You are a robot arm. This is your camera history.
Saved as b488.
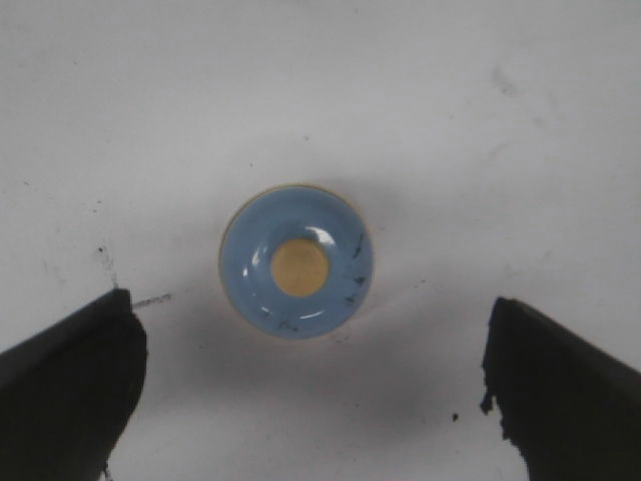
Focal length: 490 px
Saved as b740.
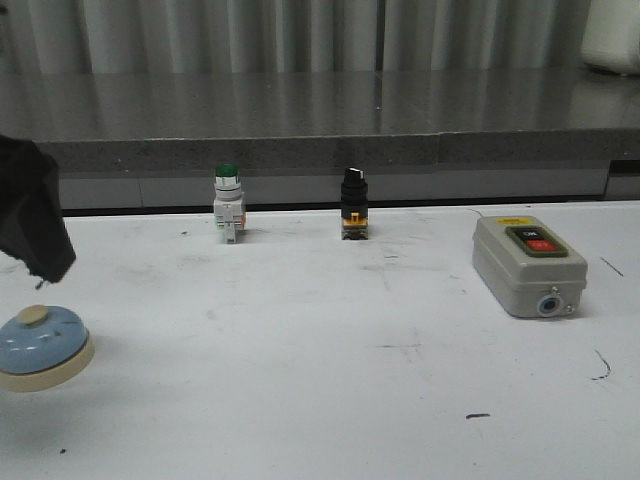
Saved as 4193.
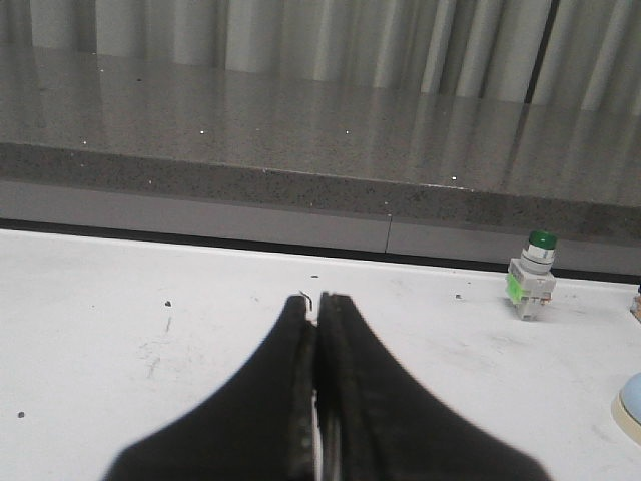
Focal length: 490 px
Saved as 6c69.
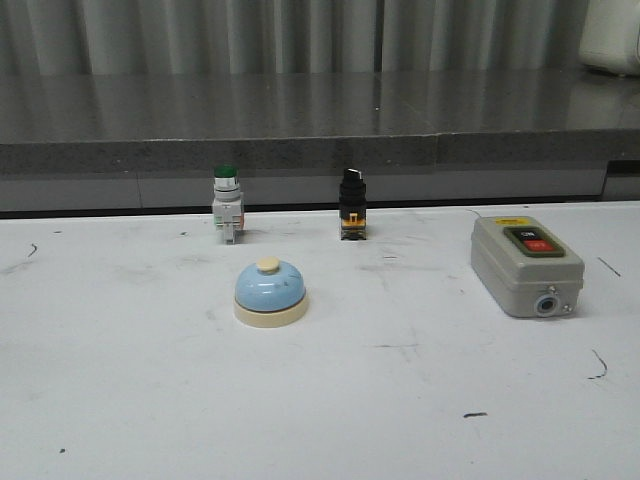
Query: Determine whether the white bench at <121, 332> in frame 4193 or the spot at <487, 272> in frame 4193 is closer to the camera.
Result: white bench at <121, 332> in frame 4193
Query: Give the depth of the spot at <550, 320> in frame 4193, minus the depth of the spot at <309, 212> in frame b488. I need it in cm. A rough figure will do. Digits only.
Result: 30
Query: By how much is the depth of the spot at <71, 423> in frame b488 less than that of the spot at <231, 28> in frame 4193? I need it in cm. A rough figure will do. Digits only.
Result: 99
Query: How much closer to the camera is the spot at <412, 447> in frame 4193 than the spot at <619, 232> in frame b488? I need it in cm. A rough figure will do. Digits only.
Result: 16
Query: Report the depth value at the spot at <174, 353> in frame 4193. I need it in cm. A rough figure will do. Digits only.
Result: 38
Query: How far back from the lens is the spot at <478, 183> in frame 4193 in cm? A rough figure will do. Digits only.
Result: 54
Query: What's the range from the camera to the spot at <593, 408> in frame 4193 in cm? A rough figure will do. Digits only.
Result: 37
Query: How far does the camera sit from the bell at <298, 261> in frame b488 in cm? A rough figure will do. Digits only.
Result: 17
